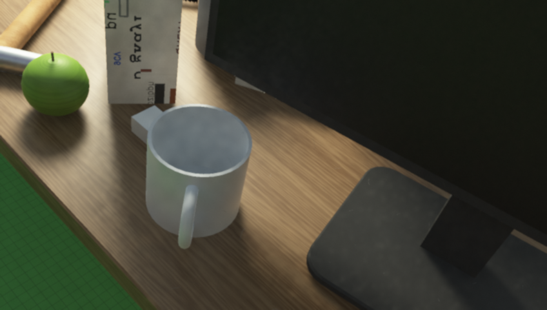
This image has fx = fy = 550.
The distance separating the surface at <46, 159> and the mug at <196, 152> is roughly 0.14 meters.
Comparing the mug at <196, 152> and the surface at <388, 104>, the smaller distance from the camera belongs to the surface at <388, 104>.
Going straight from the surface at <517, 69> to the surface at <388, 104> covers 0.10 meters.
